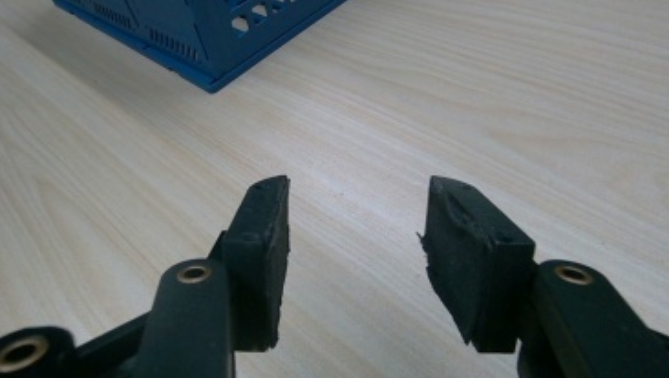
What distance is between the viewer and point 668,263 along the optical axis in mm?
164

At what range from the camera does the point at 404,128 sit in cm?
22.4

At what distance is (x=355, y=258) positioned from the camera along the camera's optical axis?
6.96 inches

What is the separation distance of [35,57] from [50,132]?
0.109m

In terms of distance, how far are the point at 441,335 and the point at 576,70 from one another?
0.187 meters

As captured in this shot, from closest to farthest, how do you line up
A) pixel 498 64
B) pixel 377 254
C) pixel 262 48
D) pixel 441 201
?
1. pixel 441 201
2. pixel 377 254
3. pixel 498 64
4. pixel 262 48

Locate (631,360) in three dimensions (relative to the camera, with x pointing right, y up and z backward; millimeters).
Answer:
(38, -22, -52)

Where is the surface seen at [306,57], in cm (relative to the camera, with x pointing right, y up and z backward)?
(-2.0, 9.2, -27.4)

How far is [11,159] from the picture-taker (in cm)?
23.7

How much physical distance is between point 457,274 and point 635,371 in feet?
0.114

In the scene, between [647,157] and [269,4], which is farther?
[269,4]

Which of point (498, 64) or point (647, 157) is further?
point (498, 64)

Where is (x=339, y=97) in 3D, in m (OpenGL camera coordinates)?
(0.003, 0.057, -0.245)

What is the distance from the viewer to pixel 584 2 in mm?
285

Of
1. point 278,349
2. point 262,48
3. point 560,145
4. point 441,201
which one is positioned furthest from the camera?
point 262,48

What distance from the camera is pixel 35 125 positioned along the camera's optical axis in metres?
0.257

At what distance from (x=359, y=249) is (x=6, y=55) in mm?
343

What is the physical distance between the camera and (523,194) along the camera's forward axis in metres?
0.190

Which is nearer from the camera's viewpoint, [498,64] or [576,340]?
[576,340]

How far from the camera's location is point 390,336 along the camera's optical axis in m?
0.155

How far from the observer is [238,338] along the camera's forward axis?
0.076m

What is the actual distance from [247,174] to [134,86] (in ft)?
0.420
